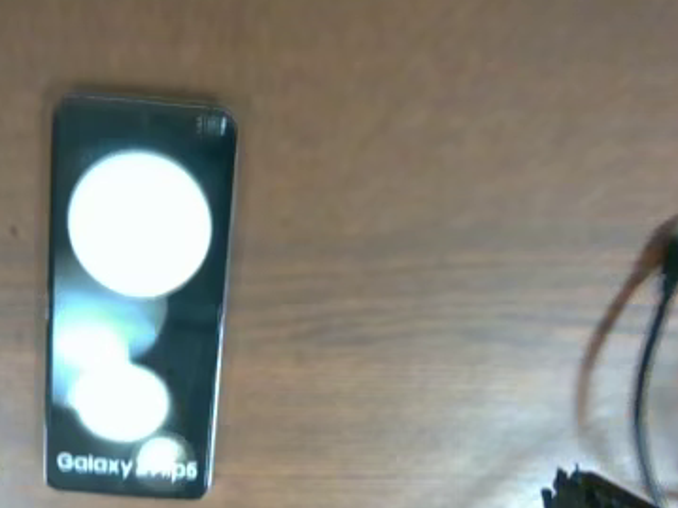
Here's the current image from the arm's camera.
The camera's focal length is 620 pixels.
Q: I'd like the distance from the camera to the point at column 259, row 505.
A: The depth is 0.267 m.
Q: depth of the point at column 148, row 78
A: I'd estimate 0.236 m.
Q: What's farther from the viewpoint: the point at column 140, row 108 or the point at column 667, row 380?
A: I'd go with the point at column 667, row 380.
Q: What's the distance from my viewpoint to the point at column 167, row 346?
A: Around 0.245 m.
Q: How far away does the point at column 507, row 274 sit from the point where this was shot?
A: The camera is 0.267 m from the point at column 507, row 274.
Q: How far back from the lens is the point at column 416, row 169?
A: Roughly 0.255 m from the viewpoint.
